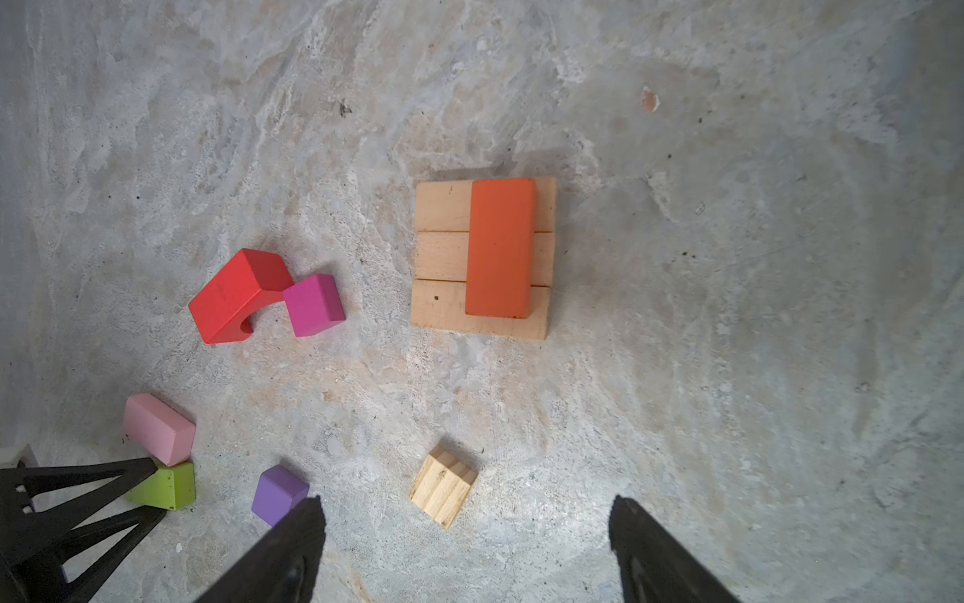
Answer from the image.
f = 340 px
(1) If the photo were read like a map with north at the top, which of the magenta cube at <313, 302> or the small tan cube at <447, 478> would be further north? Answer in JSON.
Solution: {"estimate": "the magenta cube"}
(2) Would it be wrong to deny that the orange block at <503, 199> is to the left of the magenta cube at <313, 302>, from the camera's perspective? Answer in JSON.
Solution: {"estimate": "no"}
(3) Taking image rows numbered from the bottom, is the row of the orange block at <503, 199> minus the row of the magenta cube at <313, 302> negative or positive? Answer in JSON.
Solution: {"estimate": "positive"}
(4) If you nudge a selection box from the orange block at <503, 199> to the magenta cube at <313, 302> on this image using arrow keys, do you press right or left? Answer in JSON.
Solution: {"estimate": "left"}
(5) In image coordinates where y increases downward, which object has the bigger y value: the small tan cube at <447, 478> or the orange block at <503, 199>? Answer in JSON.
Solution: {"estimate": "the small tan cube"}
